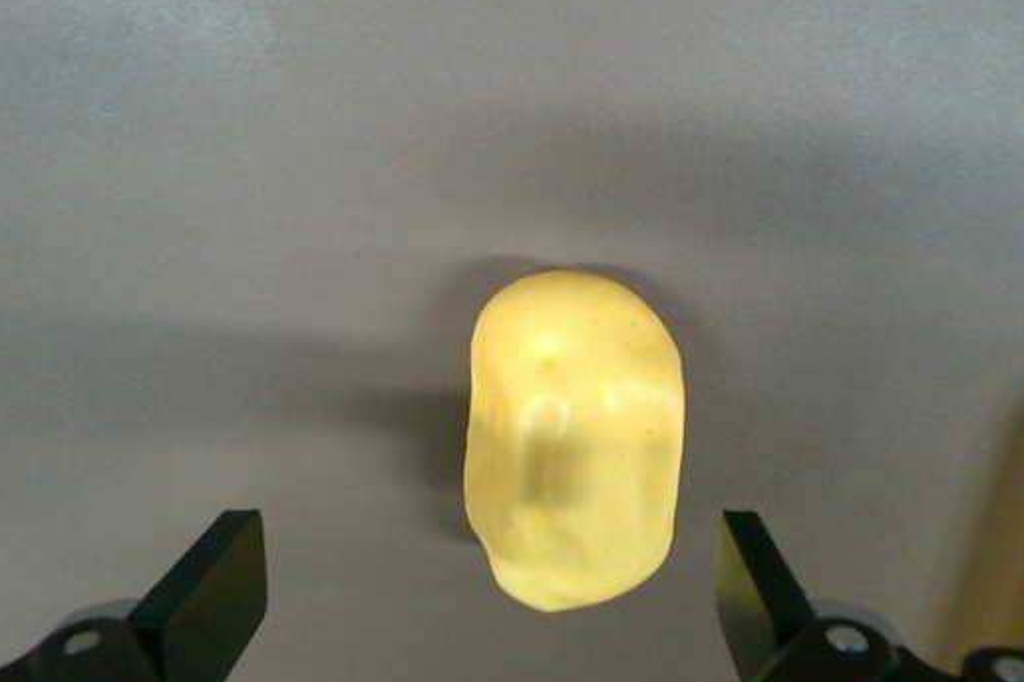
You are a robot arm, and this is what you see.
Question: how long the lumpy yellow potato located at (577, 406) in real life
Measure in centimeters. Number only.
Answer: 8.0

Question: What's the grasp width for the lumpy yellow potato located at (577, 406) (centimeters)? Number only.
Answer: 5.4

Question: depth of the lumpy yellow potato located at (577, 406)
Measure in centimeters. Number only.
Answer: 17.1

